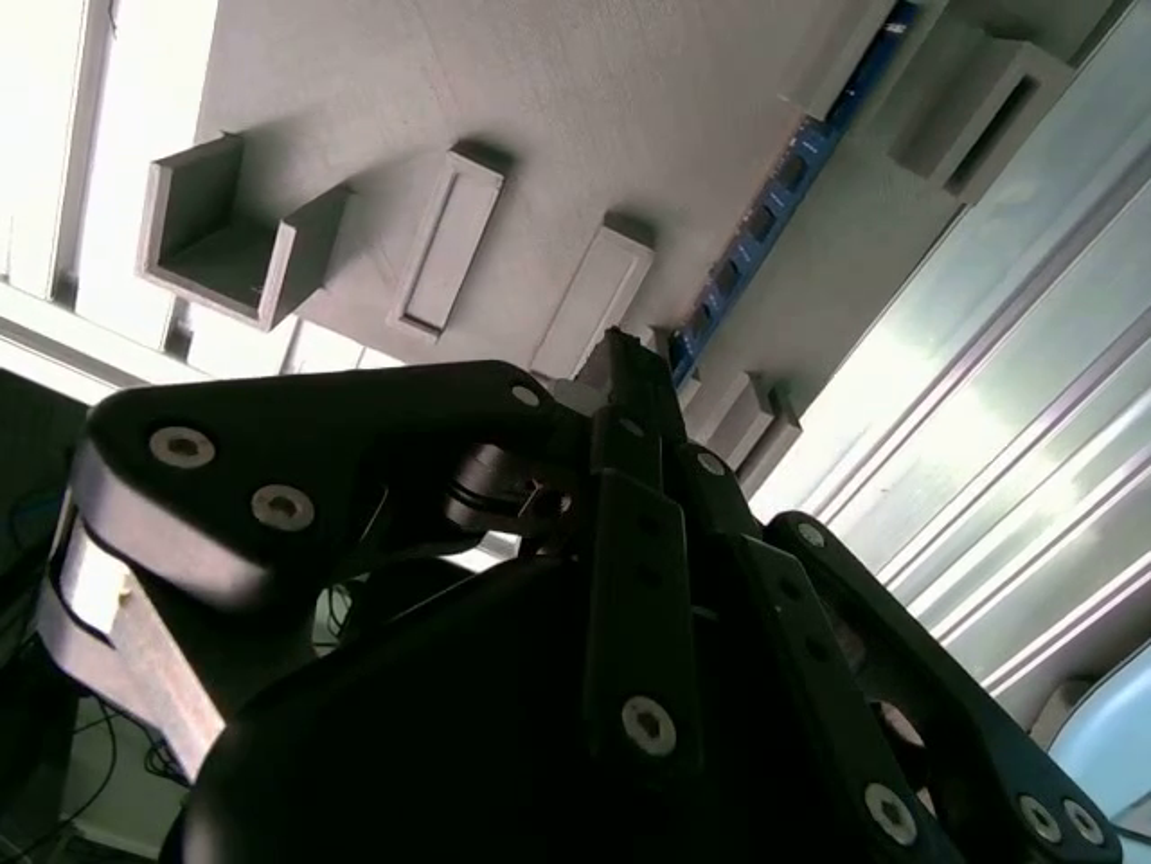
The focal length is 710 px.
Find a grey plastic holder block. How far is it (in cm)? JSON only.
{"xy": [245, 269], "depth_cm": 20.4}
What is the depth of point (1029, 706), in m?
0.309
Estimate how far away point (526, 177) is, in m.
0.204
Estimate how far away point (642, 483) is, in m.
0.105
